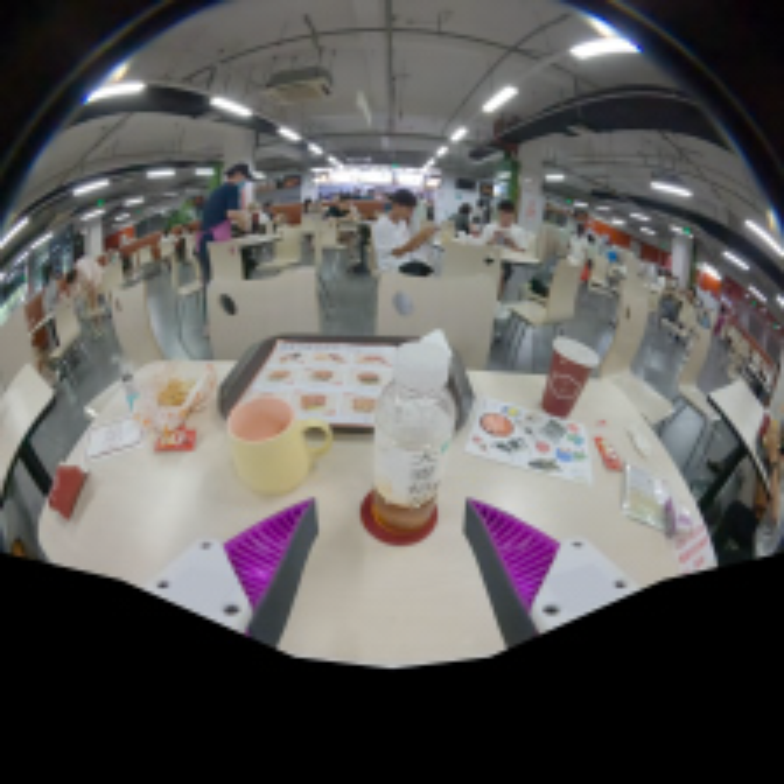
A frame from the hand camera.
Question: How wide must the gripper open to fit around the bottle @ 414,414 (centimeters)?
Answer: 5.8 cm

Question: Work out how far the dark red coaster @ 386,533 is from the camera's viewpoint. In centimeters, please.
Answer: 31.3 cm

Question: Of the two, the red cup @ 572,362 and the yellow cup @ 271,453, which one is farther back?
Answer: The red cup

